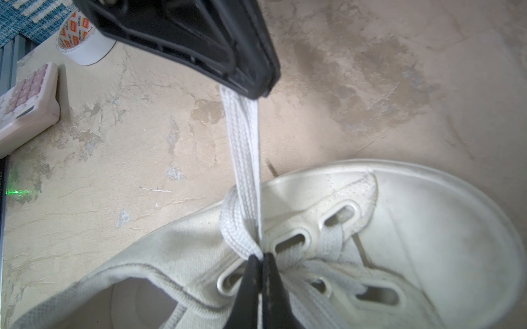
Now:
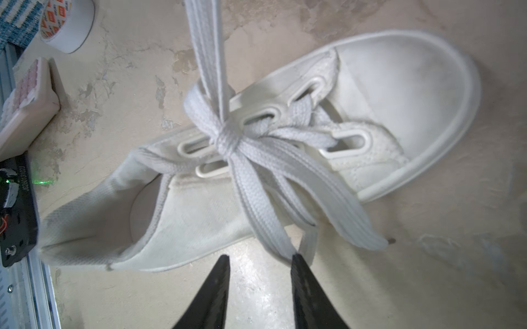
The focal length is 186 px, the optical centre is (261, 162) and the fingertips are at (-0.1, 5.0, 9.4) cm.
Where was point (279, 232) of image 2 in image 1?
out of view
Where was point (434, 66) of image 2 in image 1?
[484, 241]
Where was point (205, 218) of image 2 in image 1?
out of view
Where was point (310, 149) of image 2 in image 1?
[338, 292]
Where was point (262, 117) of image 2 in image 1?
[294, 242]
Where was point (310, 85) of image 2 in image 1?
[343, 208]
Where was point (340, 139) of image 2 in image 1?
[370, 286]
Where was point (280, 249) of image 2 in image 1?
out of view
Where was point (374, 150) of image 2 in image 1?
[411, 313]
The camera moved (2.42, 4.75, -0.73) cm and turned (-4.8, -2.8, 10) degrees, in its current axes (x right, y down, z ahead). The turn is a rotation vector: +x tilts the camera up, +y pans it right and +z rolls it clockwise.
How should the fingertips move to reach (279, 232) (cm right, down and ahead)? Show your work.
Same point in image 1: out of view, so can't triangulate
Estimated depth: about 9.2 cm
Right of the camera: about 0.9 cm
Down from the camera: about 3.3 cm
From the fingertips = (right, down, depth) - fingertips = (0.9, 3.3, 9.2) - (-0.1, 5.0, 9.4) = (1.0, -1.7, -0.2) cm
Would the fingertips close on that exact spot? maybe
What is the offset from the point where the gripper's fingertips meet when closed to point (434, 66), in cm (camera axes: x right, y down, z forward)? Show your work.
Same point in image 1: (484, 241)
Lens distortion: small
Corrected for the turn = (484, 241) rotated by (4.8, 2.8, -10) degrees = (511, 186)
Disparity in y = 186 - 66 = 120 px
Pixels from centre = 186 - 162 = 24 px
Depth = (focal length * move down - pixels from centre * move ahead) / disparity = (186 * 4.75 - 24 * (-0.73)) / 120 = (883.5 - (-17.52)) / 120 = 901.02 / 120 = 7.5 cm
Right of the camera: about 7.1 cm
Down from the camera: about -3.7 cm
From the fingertips = (right, down, depth) - fingertips = (7.1, -3.7, 7.5) - (-0.1, 5.0, 9.4) = (7.2, -8.7, -1.9) cm
Would the fingertips close on that exact spot? no
